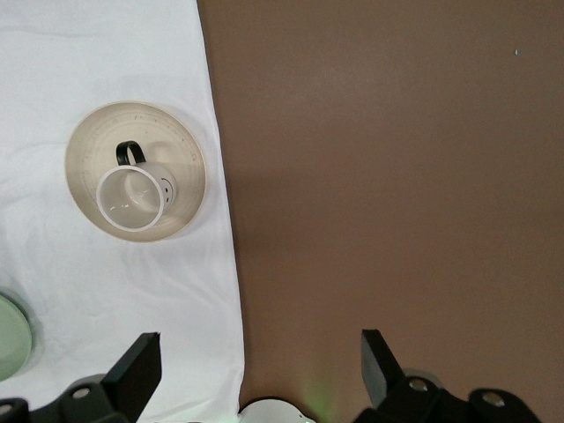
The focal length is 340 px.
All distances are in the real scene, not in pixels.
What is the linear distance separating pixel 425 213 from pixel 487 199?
109 millimetres

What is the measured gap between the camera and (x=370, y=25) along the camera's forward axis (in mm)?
513

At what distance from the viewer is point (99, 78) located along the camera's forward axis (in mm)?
524

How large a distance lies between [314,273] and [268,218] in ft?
0.43

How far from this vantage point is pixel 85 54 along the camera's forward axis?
51.5 centimetres

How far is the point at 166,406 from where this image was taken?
669mm

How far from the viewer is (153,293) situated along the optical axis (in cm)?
61.2

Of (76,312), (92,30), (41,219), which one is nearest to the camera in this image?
(92,30)

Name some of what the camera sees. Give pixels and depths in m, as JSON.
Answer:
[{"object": "mug", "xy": [132, 196], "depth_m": 0.566}]

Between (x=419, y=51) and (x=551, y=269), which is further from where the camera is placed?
(x=551, y=269)

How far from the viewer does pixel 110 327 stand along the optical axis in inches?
24.69

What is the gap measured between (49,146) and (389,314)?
0.66m

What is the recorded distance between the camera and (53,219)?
579 mm

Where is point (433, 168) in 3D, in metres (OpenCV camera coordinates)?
(0.249, -0.074, 0.568)

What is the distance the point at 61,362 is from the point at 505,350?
0.86 metres

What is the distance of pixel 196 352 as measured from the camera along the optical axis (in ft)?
2.10

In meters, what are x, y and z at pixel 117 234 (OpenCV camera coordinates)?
(-0.278, 0.037, 0.567)

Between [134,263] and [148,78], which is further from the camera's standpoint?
[134,263]
